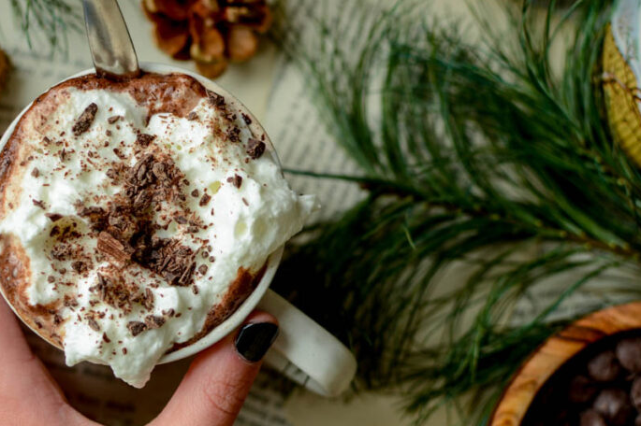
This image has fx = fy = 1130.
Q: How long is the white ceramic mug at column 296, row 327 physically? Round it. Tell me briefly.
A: Probably 12cm.
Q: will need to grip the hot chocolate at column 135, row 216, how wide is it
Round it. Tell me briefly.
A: Close to 8cm.
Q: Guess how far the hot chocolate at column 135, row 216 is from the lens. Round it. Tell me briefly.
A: 31cm.
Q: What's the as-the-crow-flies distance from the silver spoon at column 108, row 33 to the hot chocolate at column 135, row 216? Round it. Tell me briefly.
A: About 5cm apart.
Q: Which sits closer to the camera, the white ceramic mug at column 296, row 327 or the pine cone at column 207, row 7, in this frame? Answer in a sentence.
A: The white ceramic mug is closer to the camera.
